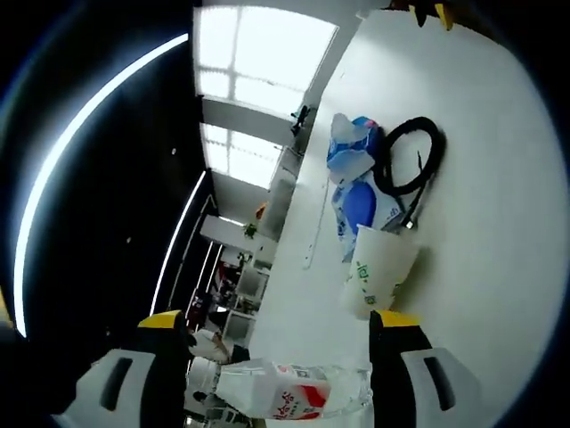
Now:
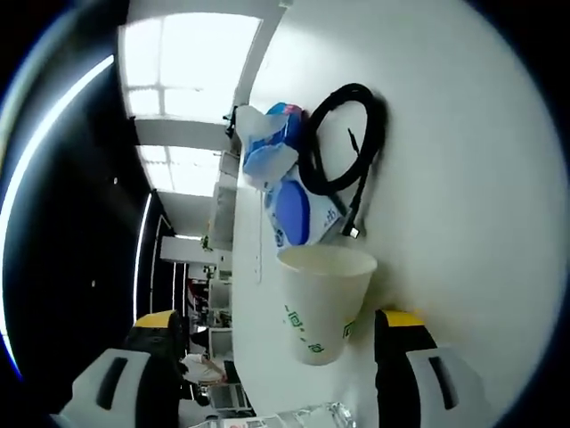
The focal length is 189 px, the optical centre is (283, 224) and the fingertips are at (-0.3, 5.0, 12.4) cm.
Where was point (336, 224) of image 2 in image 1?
[396, 217]
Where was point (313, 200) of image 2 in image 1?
[381, 199]
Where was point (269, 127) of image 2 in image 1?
[352, 135]
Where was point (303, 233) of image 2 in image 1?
[367, 223]
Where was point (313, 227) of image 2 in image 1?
[377, 220]
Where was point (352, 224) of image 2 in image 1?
[409, 218]
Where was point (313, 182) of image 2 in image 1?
[383, 185]
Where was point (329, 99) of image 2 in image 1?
[404, 124]
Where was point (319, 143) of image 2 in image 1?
[391, 156]
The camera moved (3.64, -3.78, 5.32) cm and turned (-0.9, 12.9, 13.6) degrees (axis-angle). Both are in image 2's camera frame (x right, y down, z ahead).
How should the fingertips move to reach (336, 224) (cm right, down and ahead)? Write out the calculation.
Match in image 1: (396, 217)
Lens distortion: too large to triangulate
Estimated depth ≈ 17.2 cm
Right of the camera ≈ 5.0 cm
Down from the camera ≈ 0.0 cm
Offset = (right, down, depth) - fingertips = (5.0, 0.0, 17.2) - (-0.3, 5.0, 12.4) = (5.3, -5.0, 4.8) cm
Between the fingers? no
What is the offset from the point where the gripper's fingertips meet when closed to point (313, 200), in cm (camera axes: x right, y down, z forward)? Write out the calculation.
Match in image 1: (381, 199)
Lens distortion: too large to triangulate
Estimated depth ≈ 21.8 cm
Right of the camera ≈ 3.6 cm
Down from the camera ≈ -2.9 cm
Offset = (right, down, depth) - fingertips = (3.6, -2.9, 21.8) - (-0.3, 5.0, 12.4) = (3.9, -7.9, 9.4) cm
Between the fingers? no
